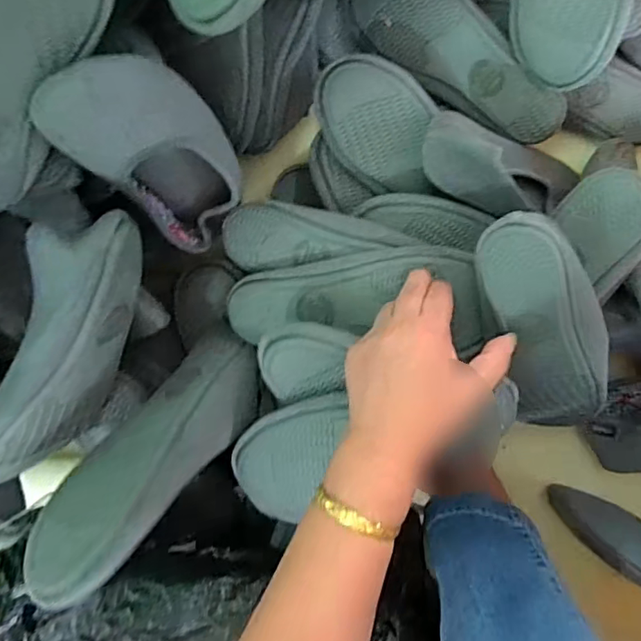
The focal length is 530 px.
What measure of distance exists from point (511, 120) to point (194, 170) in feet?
0.963

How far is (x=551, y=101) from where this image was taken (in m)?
0.435

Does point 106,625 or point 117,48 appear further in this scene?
point 106,625

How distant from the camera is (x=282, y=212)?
46.3cm

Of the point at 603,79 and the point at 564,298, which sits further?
the point at 603,79

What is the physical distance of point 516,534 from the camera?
1.664 ft

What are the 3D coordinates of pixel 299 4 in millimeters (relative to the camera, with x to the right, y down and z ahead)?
(-18, -294, 451)

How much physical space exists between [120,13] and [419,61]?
255 millimetres

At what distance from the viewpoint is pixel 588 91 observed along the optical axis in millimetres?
452

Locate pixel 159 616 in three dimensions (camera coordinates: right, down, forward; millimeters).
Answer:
(-115, 218, 484)

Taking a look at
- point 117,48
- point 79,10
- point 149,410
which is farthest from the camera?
point 149,410

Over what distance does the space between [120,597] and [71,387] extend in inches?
6.83

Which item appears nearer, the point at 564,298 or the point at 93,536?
the point at 564,298

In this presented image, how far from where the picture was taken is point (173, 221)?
53.2 centimetres

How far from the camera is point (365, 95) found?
0.448 m

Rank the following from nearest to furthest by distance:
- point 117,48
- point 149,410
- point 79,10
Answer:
point 79,10
point 117,48
point 149,410

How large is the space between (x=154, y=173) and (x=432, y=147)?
0.238 metres

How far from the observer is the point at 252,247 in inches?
19.03

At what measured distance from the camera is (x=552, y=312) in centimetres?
36.5

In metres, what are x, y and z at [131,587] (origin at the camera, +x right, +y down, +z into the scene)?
(-0.139, 0.199, 0.494)

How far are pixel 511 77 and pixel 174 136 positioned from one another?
29.9 centimetres

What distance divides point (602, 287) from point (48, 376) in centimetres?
42.1

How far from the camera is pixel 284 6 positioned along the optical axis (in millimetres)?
447
